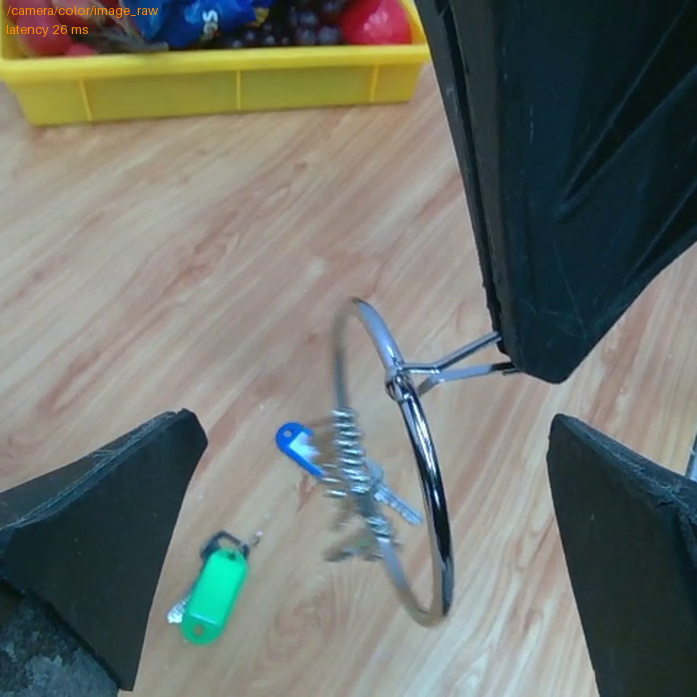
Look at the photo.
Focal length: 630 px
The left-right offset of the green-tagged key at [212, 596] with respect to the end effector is 3.2 inches to the left.
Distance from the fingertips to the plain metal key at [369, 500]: 8.7 inches.
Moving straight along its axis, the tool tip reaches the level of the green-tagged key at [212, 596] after 1.0 inches.
